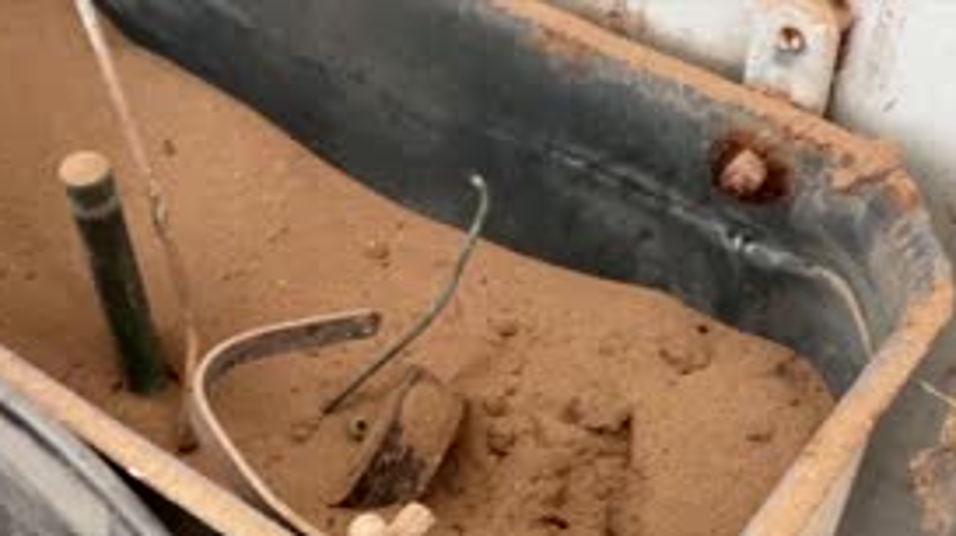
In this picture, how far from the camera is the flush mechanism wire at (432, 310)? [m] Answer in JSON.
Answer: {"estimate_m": 1.035}
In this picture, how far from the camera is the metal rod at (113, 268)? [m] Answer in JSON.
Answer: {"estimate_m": 0.966}
